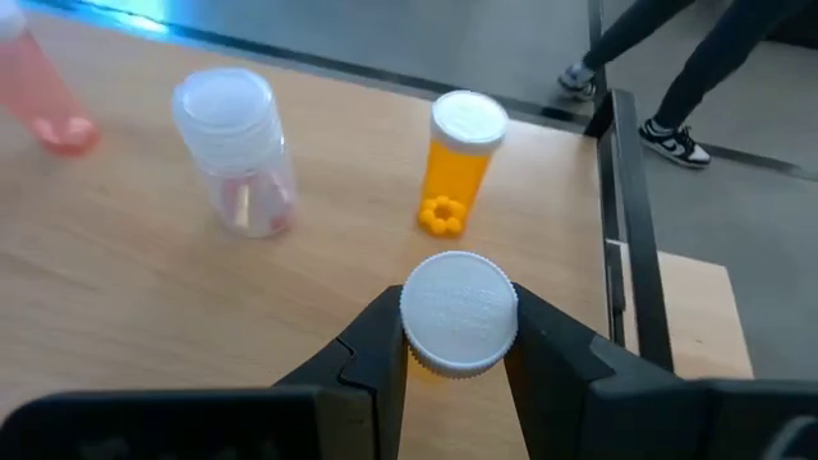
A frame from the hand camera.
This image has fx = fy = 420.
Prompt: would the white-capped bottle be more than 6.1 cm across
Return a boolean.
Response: false

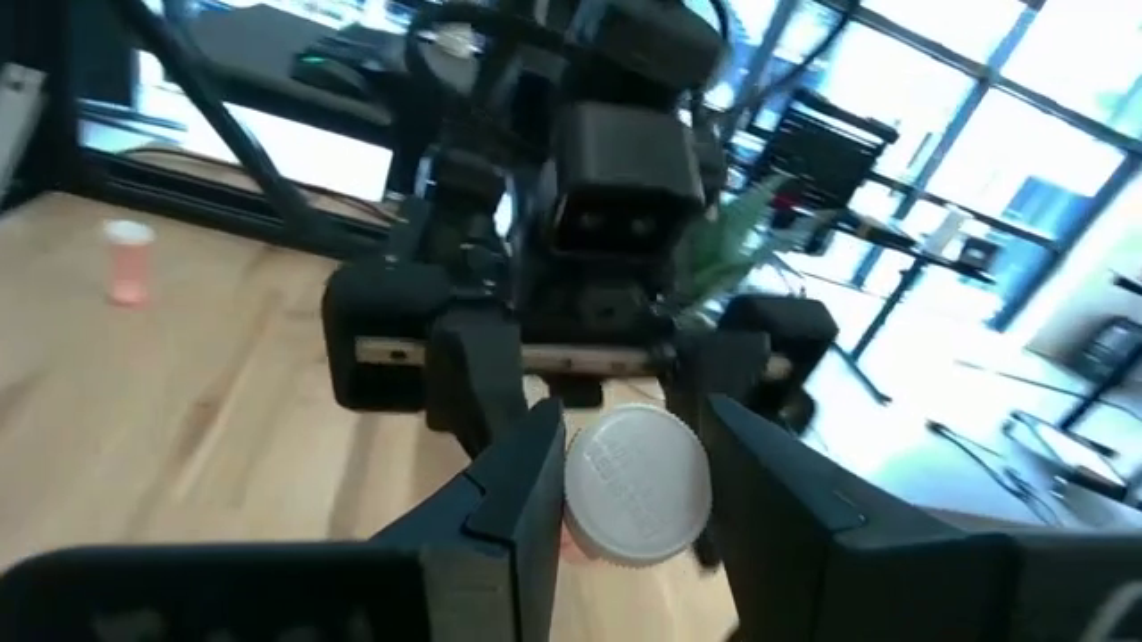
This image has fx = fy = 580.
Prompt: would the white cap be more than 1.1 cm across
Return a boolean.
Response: true

